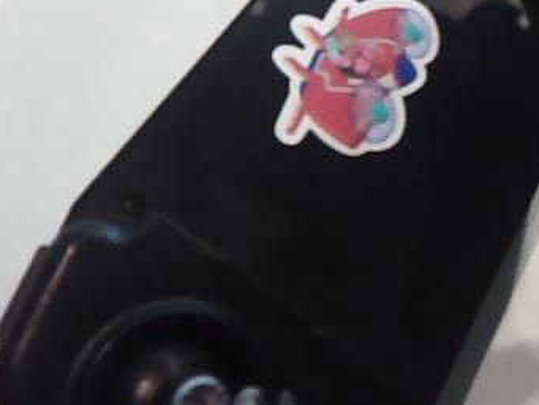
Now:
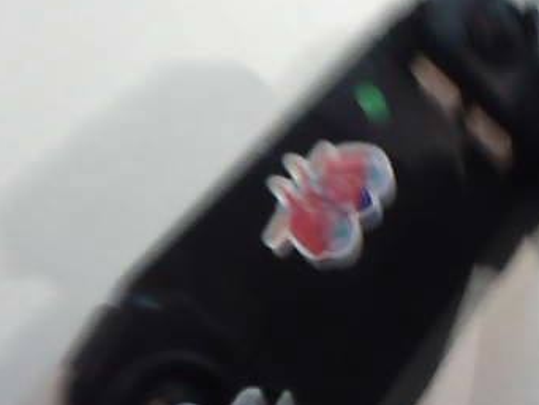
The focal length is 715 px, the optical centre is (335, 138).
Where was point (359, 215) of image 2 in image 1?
[403, 93]
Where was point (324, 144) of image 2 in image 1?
[345, 2]
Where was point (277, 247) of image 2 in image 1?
[297, 143]
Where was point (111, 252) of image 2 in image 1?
[64, 178]
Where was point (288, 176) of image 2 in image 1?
[300, 45]
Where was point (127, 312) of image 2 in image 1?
[89, 251]
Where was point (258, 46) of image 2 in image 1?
out of view
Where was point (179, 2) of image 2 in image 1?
out of view
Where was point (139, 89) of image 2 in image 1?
out of view
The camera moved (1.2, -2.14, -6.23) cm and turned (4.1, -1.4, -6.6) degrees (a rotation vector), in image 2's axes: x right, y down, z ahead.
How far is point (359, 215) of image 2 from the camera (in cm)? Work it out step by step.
Match in image 1: (403, 93)
Lens distortion: small
Corrected for the turn = (403, 93) rotated by (-4.1, 1.4, 6.6) degrees = (422, 153)
Parallax in x = 422 − 359 = 63 px
Pixels from centre = 422 − 335 = 87 px
Depth = (focal length × move right − pixels from centre × move ahead) / parallax = (715 × 1.2 − 87 × (-6.23)) / 63 = (858 − (-542.01)) / 63 = 1400.01 / 63 = 22.2 cm
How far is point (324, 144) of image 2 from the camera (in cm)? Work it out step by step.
Match in image 1: (345, 2)
Lens distortion: small
Corrected for the turn = (345, 2) rotated by (-4.1, 1.4, 6.6) degrees = (375, 57)
Parallax in y = 57 − 144 = -87 px
Pixels from centre = 57 − 138 = -81 px
Depth = (focal length × move down − pixels from centre × move ahead) / parallax = (715 × (-2.14) − (-81) × (-6.23)) / (-87) = (-1530.1 − 504.63) / (-87) = -2034.73 / (-87) = 23.4 cm
